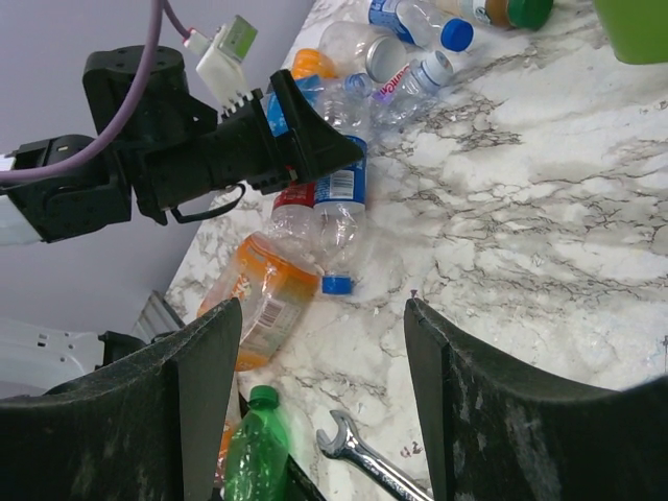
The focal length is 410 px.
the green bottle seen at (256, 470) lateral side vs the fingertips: Left.
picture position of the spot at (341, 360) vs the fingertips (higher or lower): Lower.
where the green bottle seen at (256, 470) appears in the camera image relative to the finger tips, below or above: Below.
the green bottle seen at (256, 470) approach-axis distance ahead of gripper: 12 mm.
